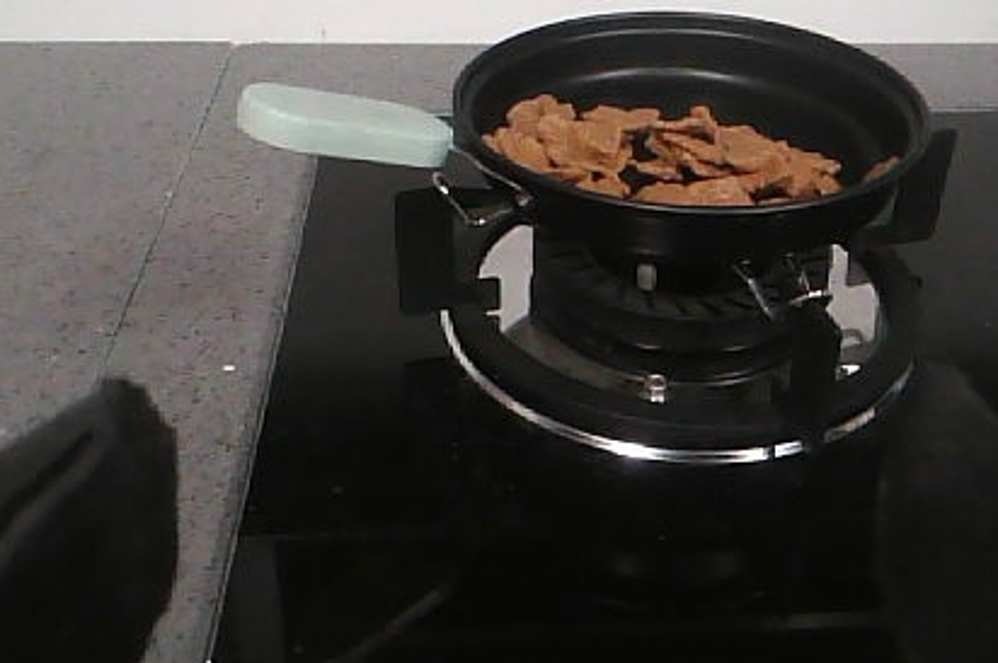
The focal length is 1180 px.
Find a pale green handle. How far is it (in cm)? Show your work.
Location: (308, 122)
Opposite edges: (238, 110), (448, 143)
Size in the image = sqrt((448 - 238)^2 + (143 - 110)^2) = 213 px
Actual size ≈ 6.1 cm
Distance from the camera = focal length * actual size / size in the image = 1180 * 6.1 / 213 = 33.8 cm
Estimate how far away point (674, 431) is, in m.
0.38
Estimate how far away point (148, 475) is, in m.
0.10
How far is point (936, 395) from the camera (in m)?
0.10
